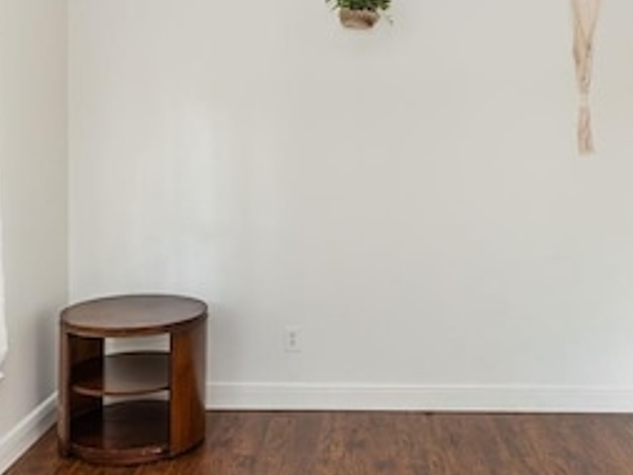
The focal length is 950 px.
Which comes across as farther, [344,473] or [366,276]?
[366,276]

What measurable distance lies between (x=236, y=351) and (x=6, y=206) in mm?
1382

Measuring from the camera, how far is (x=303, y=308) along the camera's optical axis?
476 centimetres

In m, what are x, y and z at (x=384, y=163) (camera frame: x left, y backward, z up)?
(-0.34, -4.67, 0.36)

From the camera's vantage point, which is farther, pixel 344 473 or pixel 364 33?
pixel 364 33

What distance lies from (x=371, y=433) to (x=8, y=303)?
5.45 ft

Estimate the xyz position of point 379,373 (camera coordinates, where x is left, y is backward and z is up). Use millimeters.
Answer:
(-318, -4758, -684)

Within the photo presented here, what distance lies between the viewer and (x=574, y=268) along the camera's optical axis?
15.2 ft

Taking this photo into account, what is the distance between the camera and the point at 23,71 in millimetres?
4165

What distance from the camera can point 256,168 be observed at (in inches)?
186

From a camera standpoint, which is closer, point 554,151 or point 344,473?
point 344,473

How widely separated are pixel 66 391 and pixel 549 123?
253 cm

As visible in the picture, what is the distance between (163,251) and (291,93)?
998 millimetres

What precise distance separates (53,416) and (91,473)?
2.25ft

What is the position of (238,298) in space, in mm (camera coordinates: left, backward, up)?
(377, -4776, -304)

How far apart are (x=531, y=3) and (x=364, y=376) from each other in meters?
2.01

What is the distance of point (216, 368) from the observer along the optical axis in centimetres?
482

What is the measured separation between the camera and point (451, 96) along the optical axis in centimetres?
462

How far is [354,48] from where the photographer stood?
15.2 feet

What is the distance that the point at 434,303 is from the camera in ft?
15.4

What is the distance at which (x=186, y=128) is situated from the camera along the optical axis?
472 cm
